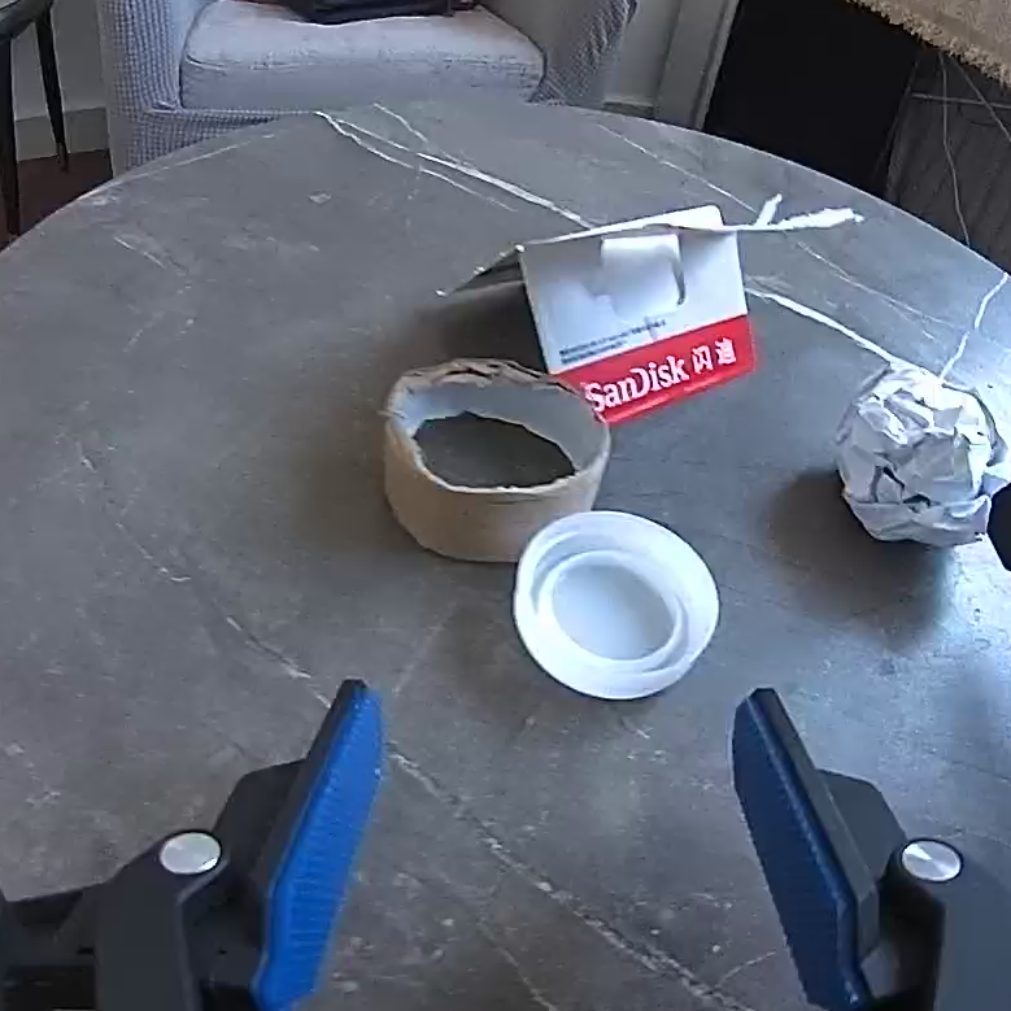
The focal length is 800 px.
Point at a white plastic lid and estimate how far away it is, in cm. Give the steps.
Pixel: (615, 604)
Opposite edges: (520, 559), (703, 651)
Size in pixels = √((703 − 520)² + (651 − 559)²) = 205 px
True size ≈ 4.1 cm
Depth = focal length × true size / size in pixels = 800 × 4.1 / 205 = 16.0 cm
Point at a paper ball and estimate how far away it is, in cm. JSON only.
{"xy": [918, 471], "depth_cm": 17.4}
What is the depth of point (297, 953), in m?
0.07
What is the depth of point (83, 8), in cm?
110.4
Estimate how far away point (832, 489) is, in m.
0.20
